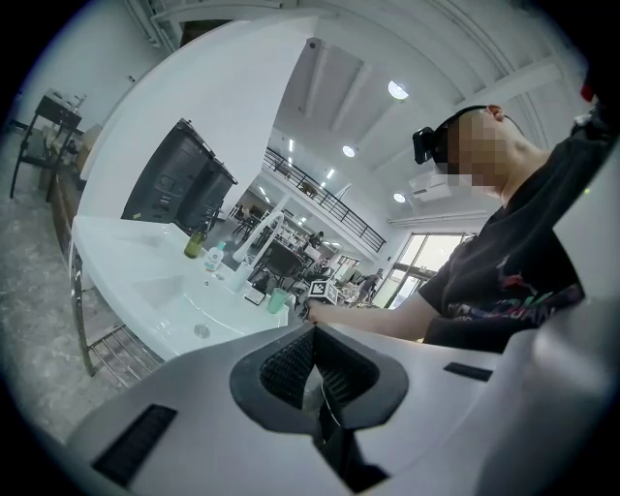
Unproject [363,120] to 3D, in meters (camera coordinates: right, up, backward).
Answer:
(1.664, 4.112, -3.662)

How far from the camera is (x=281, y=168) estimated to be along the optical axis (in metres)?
5.77

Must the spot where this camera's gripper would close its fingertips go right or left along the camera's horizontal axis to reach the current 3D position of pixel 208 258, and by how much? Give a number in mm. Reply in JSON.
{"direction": "left", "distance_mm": 413}

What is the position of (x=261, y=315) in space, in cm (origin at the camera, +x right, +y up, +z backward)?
(-19.5, -25.8, -52.0)

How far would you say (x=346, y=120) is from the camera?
3.95 metres

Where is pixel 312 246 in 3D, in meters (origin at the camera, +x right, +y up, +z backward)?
(0.019, 0.062, -4.394)

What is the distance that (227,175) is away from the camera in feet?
5.60

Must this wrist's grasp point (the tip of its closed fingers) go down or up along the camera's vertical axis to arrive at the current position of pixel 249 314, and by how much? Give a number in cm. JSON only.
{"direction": "down", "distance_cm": 19.5}

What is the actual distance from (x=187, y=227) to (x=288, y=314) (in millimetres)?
1894

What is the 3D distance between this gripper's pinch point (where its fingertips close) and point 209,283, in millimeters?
563

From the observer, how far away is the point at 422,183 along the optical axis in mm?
3904

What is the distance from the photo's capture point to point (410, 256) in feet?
16.75

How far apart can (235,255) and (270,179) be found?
611.5 cm

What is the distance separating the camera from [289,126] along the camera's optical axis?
15.308 feet

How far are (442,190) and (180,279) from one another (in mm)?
5727

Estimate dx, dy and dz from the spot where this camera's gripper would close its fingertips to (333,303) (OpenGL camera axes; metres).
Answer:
(0.066, -0.133, -0.365)

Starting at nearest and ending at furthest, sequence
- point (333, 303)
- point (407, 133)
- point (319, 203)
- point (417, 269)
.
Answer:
1. point (333, 303)
2. point (407, 133)
3. point (417, 269)
4. point (319, 203)

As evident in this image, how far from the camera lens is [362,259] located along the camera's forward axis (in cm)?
641.4

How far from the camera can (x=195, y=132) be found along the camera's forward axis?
82.6 cm

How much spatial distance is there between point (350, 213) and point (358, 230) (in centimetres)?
81.5

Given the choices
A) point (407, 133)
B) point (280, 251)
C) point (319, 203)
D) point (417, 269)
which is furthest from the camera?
point (319, 203)

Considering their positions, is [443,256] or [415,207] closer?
[443,256]

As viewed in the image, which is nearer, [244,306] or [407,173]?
[244,306]

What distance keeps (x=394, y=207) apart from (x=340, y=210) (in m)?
2.50

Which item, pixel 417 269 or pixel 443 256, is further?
pixel 417 269

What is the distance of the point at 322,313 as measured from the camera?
43.2cm

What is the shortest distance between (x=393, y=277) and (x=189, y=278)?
616.4 centimetres
